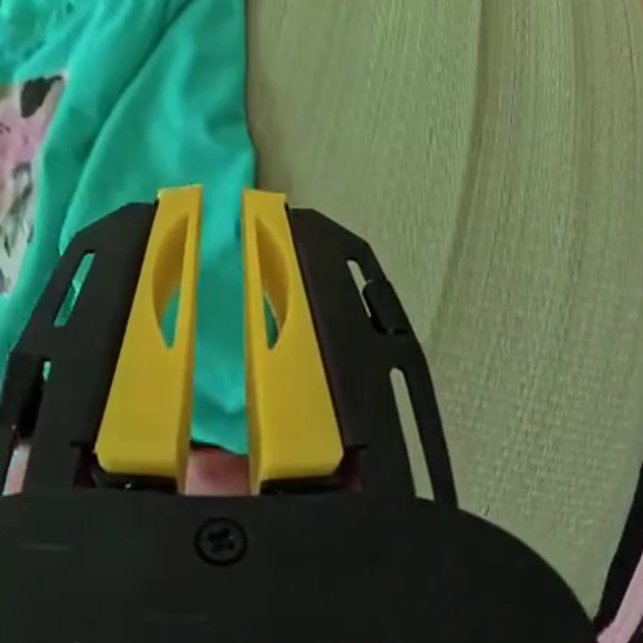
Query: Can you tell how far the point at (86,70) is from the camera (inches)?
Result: 15 inches
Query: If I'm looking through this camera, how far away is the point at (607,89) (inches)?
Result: 12 inches
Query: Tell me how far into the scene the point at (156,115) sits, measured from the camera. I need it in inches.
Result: 15 inches
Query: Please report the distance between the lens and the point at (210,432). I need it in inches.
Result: 14 inches
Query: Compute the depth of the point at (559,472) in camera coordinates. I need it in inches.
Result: 13 inches
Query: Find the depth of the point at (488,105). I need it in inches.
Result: 13 inches
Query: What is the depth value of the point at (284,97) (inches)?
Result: 15 inches
